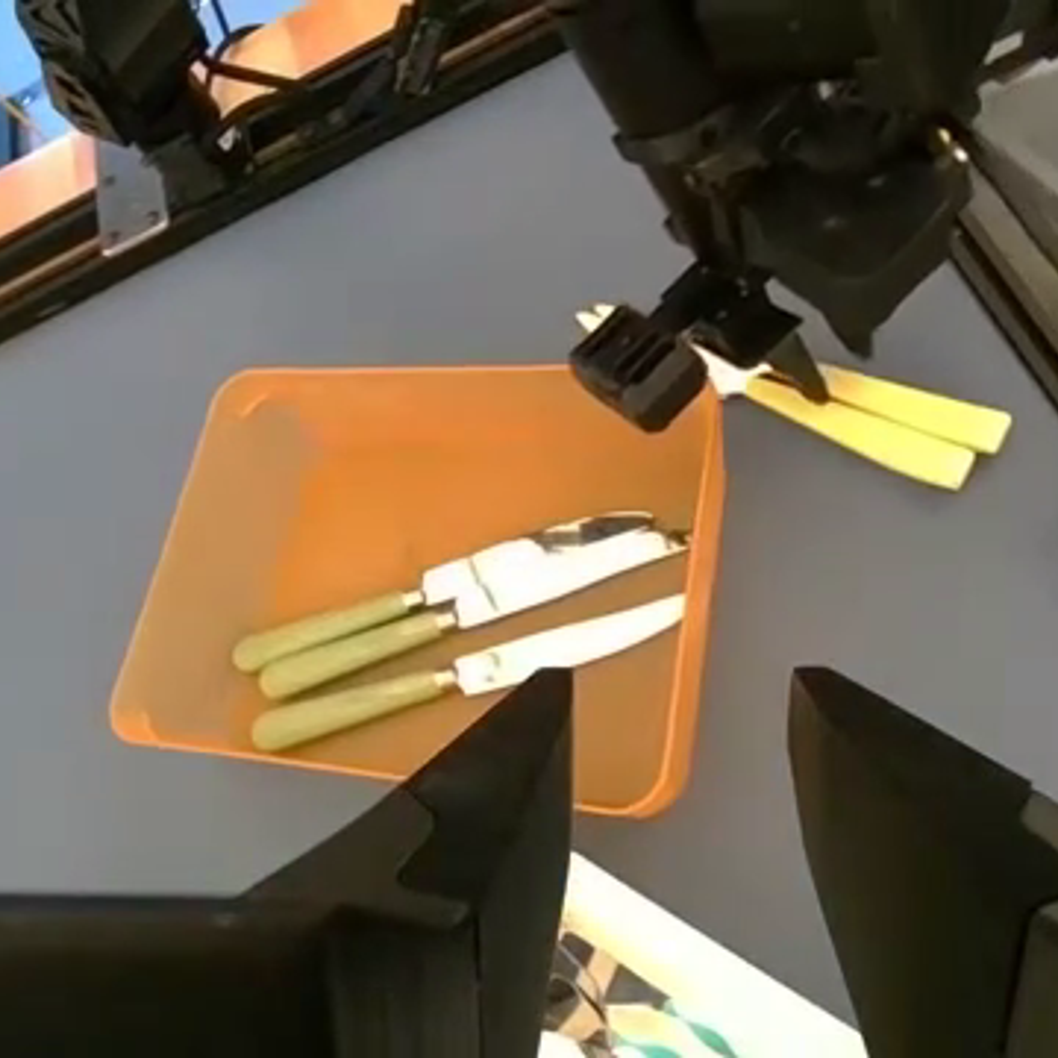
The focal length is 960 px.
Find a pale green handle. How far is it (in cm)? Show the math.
Location: (304, 721)
Edges: (255, 734), (452, 685)
Span in pixels = √((452 − 255)² + (734 − 685)²) = 203 px
Physical span ≈ 10.0 cm
Depth = focal length × physical span / span in pixels = 960 × 10.0 / 203 = 47.3 cm
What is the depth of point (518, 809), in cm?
7.0
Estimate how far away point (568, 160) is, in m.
0.557
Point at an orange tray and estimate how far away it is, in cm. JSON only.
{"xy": [368, 471], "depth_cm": 50.8}
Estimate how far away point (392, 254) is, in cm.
56.8
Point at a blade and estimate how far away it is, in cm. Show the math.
Location: (559, 559)
Edges: (430, 604), (656, 529)
Span in pixels = √((656 − 430)² + (604 − 529)²) = 238 px
Physical span ≈ 11.4 cm
Depth = focal length × physical span / span in pixels = 960 × 11.4 / 238 = 46.0 cm
